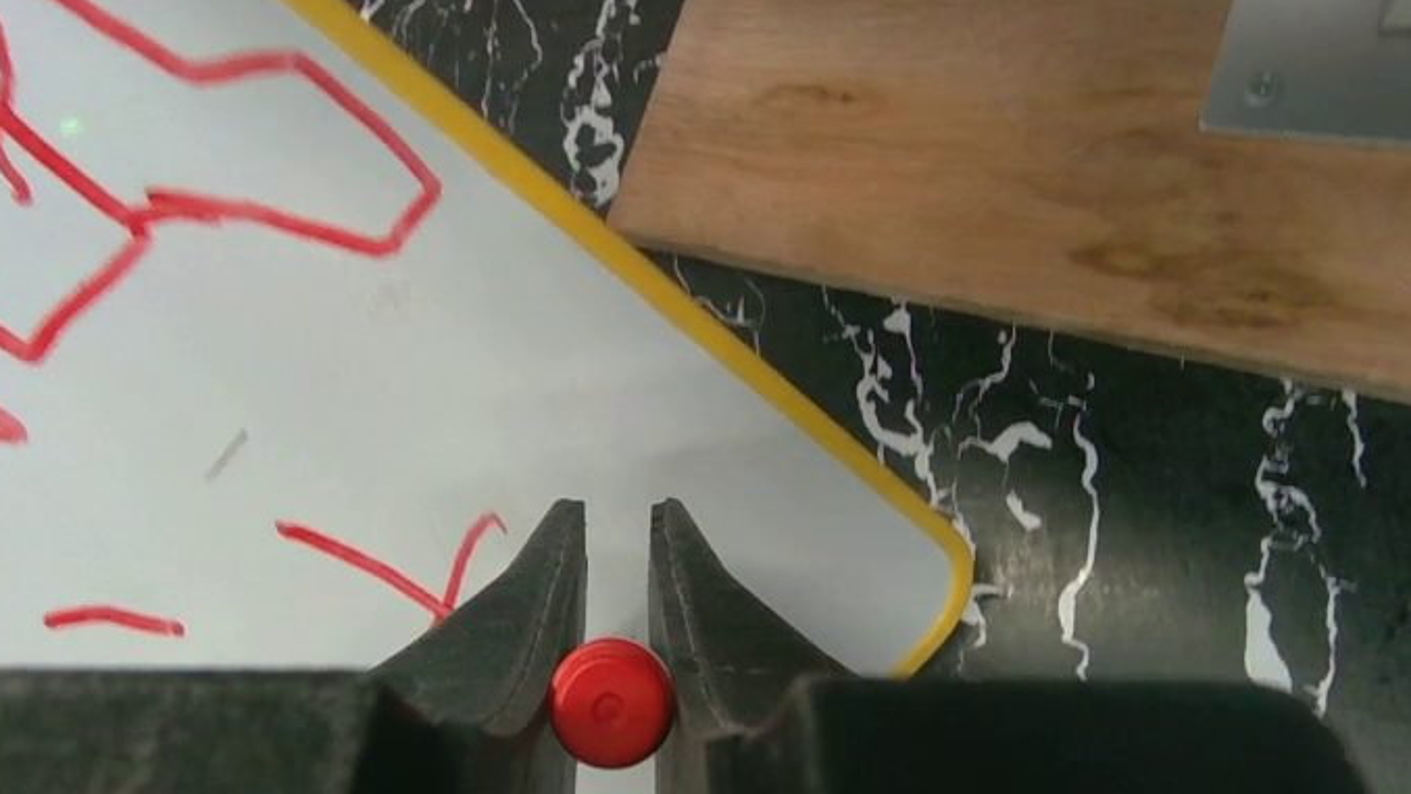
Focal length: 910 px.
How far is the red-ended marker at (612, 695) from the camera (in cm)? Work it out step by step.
Actual span ~ 1.3 cm
Endpoints: (612, 638), (612, 767)
Apparent span = 767 - 638 = 129 px
Distance from the camera = focal length * actual span / apparent span = 910 * 1.3 / 129 = 9.2 cm
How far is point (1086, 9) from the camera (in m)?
0.262
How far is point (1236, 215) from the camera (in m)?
0.233
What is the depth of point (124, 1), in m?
0.123
